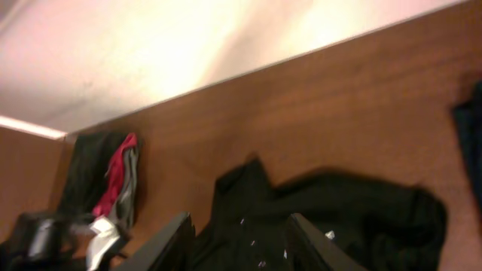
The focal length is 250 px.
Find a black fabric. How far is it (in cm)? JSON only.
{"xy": [384, 217], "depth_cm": 35.5}
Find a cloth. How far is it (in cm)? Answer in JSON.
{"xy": [104, 205], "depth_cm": 64.0}
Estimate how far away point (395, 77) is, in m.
0.409
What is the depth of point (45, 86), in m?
0.670
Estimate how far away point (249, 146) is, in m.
0.525
